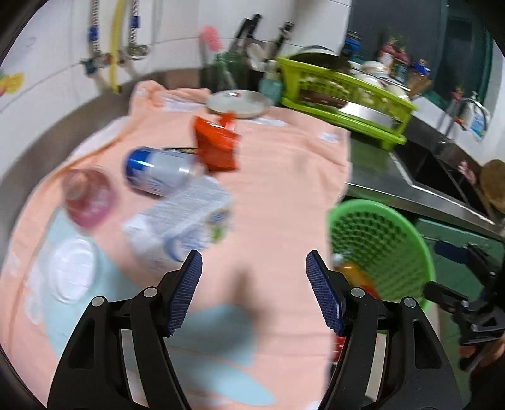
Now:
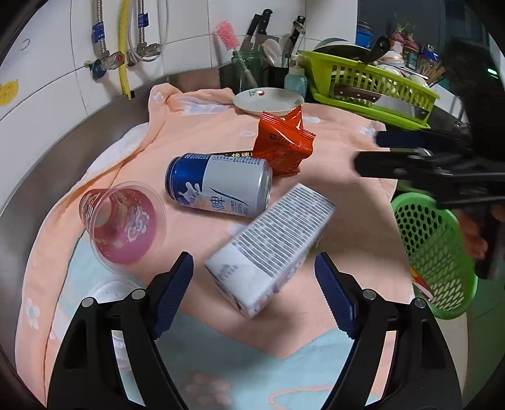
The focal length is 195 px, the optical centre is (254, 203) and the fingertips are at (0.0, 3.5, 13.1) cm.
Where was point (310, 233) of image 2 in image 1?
[192, 212]
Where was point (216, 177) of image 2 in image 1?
[153, 166]
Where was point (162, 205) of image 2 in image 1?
[119, 186]
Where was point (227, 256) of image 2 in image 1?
[135, 222]
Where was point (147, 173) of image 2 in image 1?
[116, 160]
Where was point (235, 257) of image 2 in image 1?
[139, 223]
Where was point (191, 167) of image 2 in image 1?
[138, 158]
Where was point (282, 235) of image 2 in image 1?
[174, 212]
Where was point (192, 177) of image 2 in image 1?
[137, 165]
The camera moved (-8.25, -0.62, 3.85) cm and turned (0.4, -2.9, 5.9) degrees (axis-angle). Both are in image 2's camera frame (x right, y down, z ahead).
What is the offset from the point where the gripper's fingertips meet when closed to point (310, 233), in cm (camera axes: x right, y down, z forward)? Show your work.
In image 1: (192, 212)
Lens distortion: small
Corrected for the turn = (192, 212) rotated by (-0.4, 2.9, -5.9) degrees = (204, 219)
Shift in x = 204 − 310 = -106 px
Pixels from centre = 204 − 254 = -50 px
Depth = (focal length × move right − pixels from centre × move ahead) ÷ shift = (195 × (-8.25) − (-50) × 3.85) ÷ (-106) = (-1608.75 − (-192.5)) ÷ (-106) = -1416.25 ÷ (-106) = 13.4 cm
Right of the camera ≈ 4.0 cm
Down from the camera ≈ 2.1 cm
From the fingertips = (right, down, depth) − fingertips = (4.0, 2.1, 13.4) − (0.0, 3.5, 13.1) = (4.0, -1.4, 0.3) cm
If I closed now, would that point be between the fingertips? maybe
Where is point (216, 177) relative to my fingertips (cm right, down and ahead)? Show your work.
In image 1: (153, 166)
Lens distortion: too large to triangulate
Estimated depth ≈ 18.7 cm
Right of the camera = (x − centre x) × depth ÷ focal length = (216 − 254) × 18.7 ÷ 195 = -3.6 cm
Down from the camera = (y − centre y) × depth ÷ focal length = (177 − 203) × 18.7 ÷ 195 = -2.5 cm
From the fingertips = (right, down, depth) − fingertips = (-3.6, -2.5, 18.7) − (0.0, 3.5, 13.1) = (-3.6, -6.0, 5.6) cm
If I closed now, would that point be between the fingertips? no
